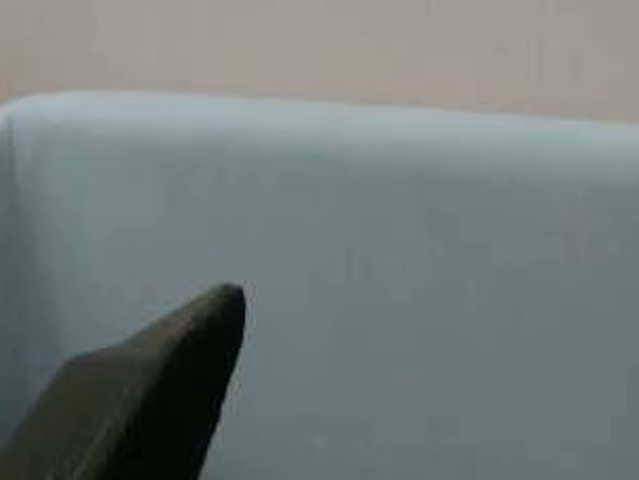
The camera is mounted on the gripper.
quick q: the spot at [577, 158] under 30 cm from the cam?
No.
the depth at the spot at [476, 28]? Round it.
~78 cm.
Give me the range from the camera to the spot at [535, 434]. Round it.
~68 cm.
